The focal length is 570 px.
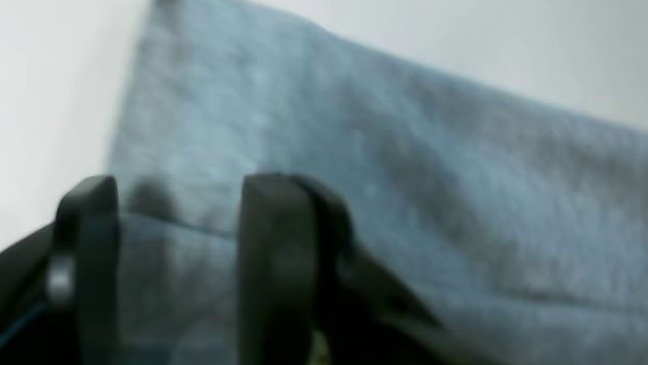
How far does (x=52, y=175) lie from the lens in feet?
0.50

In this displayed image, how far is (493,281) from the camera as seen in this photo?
0.585 feet

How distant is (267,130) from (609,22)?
5.04 inches

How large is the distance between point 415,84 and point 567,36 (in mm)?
59

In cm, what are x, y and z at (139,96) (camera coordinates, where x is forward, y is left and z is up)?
(15.7, 5.2, 2.4)

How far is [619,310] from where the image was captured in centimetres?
19.5

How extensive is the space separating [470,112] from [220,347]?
0.360 ft

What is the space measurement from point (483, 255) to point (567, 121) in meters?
0.06

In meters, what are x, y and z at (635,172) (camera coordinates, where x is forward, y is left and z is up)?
(0.216, -0.100, 0.002)

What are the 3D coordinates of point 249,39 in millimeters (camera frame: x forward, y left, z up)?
(168, 22, 40)

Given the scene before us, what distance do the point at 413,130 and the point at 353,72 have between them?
2.5 cm

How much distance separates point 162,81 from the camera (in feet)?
0.52

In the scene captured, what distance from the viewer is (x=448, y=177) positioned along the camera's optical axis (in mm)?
182

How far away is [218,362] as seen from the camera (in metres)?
0.14

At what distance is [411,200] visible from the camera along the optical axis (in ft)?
0.57

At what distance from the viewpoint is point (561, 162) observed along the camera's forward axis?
0.21 m

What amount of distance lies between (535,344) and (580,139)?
0.235 feet

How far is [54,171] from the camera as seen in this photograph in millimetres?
153

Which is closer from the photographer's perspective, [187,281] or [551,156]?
[187,281]

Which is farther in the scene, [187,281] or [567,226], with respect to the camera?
[567,226]
